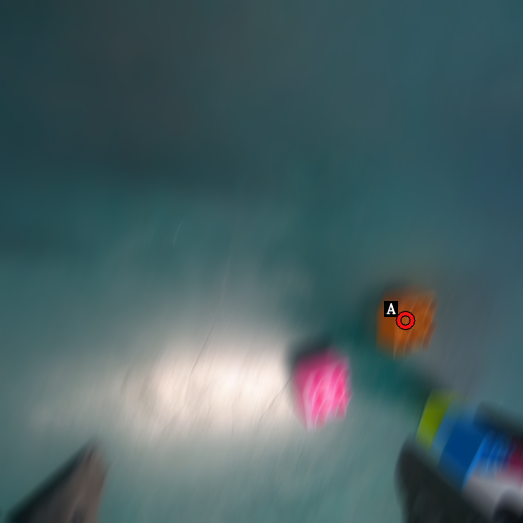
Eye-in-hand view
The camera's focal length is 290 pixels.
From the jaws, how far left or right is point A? Right by 10.8 centimeters
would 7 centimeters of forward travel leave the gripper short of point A Yep
